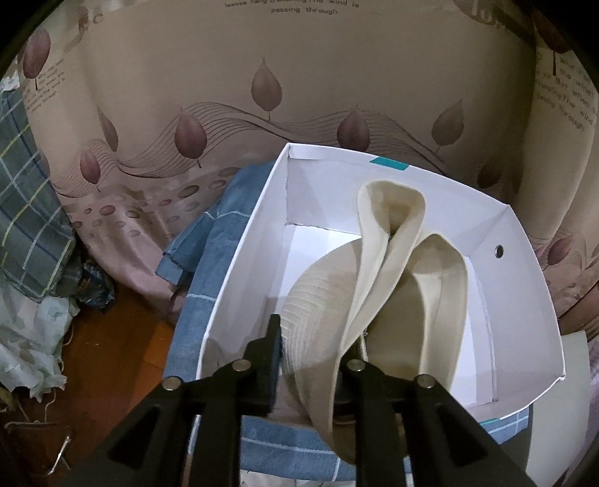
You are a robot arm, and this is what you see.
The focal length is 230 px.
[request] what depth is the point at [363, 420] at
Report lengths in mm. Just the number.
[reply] 51
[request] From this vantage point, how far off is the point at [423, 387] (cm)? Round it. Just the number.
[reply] 6
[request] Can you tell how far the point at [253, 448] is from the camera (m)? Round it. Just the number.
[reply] 0.14
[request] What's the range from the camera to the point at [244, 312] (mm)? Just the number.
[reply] 147
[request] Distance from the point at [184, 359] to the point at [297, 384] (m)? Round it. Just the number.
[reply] 0.16
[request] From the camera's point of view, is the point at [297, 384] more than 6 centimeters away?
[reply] Yes
